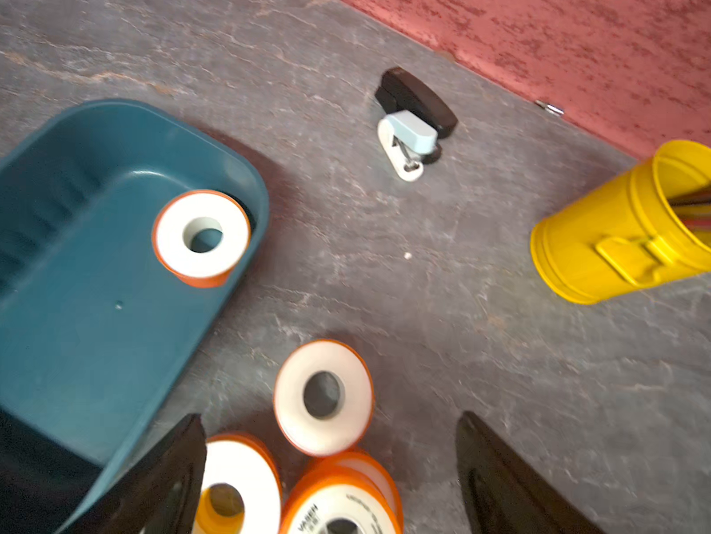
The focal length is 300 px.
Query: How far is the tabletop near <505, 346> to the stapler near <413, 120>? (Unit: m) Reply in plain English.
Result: Roughly 0.216 metres in a straight line.
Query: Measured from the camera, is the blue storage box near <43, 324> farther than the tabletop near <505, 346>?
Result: no
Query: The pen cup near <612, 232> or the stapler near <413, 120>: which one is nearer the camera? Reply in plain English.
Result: Pretty sure it's the pen cup.
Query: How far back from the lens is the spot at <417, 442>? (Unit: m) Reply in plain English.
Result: That's 0.244 metres.
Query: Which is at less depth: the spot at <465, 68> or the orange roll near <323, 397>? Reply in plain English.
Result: The orange roll near <323, 397> is closer to the camera.
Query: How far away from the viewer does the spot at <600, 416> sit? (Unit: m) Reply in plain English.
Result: Roughly 0.291 metres from the viewpoint.
